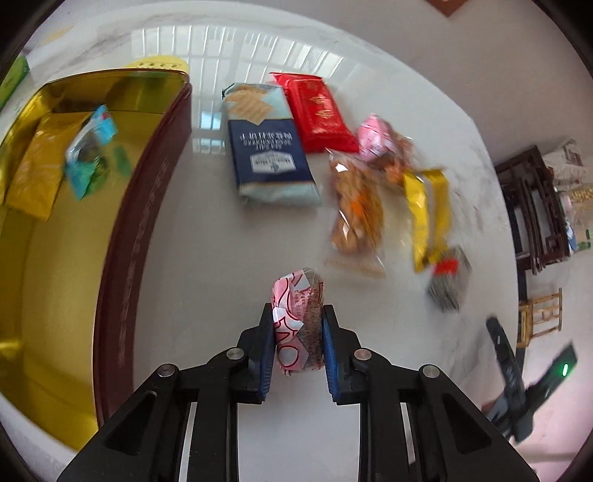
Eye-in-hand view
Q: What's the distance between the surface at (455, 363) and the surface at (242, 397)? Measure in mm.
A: approx 260 millimeters
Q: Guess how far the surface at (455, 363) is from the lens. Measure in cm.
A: Approximately 19.7 centimeters.
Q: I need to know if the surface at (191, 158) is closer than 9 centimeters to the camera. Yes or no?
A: No.
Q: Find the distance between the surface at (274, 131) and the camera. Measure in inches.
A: Looks like 5.9 inches.
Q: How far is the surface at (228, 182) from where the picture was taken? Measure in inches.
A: I'd say 5.9 inches.
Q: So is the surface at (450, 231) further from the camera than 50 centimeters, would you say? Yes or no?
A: No.
